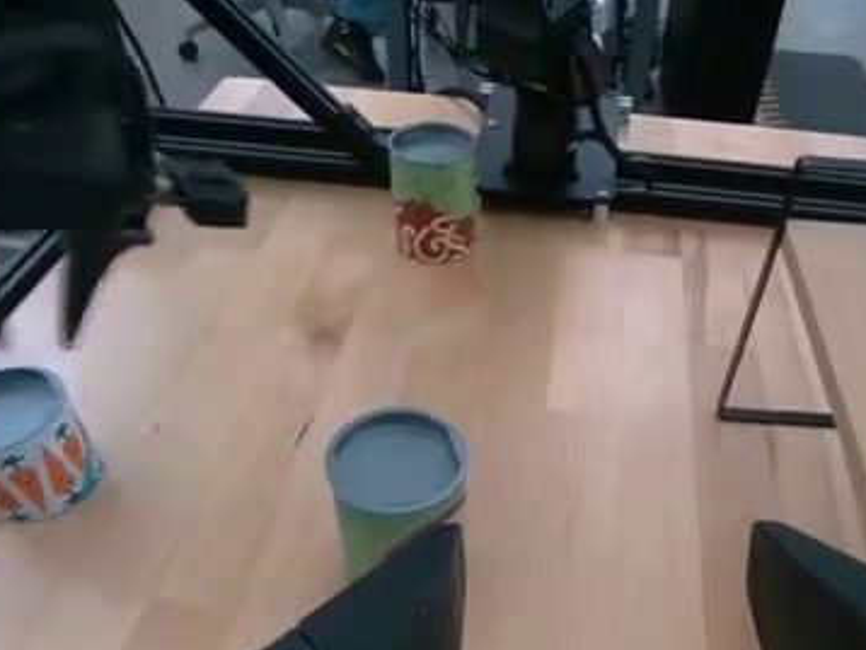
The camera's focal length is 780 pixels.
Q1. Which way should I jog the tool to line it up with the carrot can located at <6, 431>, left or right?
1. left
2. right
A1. 1.

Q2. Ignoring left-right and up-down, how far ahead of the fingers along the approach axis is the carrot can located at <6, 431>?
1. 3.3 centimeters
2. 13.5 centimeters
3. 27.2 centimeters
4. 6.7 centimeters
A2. 3.

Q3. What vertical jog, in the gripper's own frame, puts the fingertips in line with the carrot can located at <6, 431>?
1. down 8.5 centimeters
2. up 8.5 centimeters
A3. 1.

